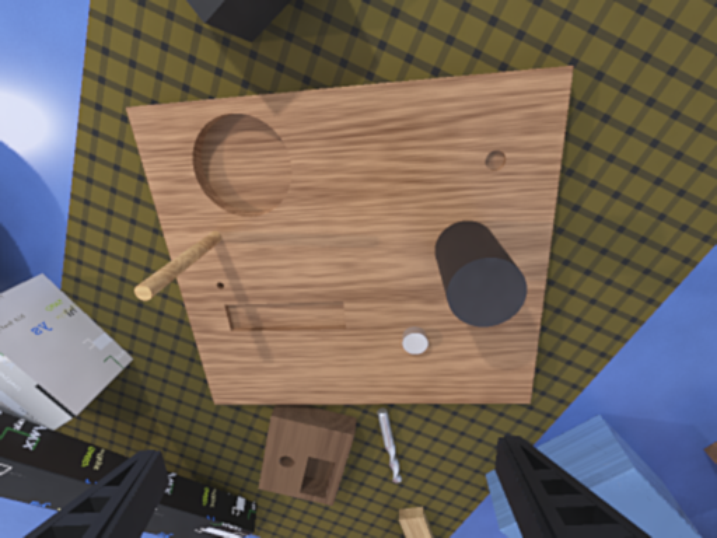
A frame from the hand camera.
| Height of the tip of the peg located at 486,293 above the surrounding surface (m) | 0.048 |
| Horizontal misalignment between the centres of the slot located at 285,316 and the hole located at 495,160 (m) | 0.137 |
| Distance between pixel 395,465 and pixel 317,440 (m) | 0.063 |
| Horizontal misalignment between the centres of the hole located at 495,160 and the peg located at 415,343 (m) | 0.102 |
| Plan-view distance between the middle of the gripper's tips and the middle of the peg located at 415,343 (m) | 0.050 |
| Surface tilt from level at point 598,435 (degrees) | 90 |
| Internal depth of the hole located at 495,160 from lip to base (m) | 0.003 |
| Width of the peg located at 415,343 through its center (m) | 0.014 |
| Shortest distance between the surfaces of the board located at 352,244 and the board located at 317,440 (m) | 0.007 |
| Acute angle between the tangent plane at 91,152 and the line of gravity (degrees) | 90 |
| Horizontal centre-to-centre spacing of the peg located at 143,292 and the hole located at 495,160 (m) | 0.144 |
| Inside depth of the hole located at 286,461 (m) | 0.005 |
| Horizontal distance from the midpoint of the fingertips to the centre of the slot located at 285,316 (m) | 0.054 |
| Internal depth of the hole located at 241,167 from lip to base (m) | 0.010 |
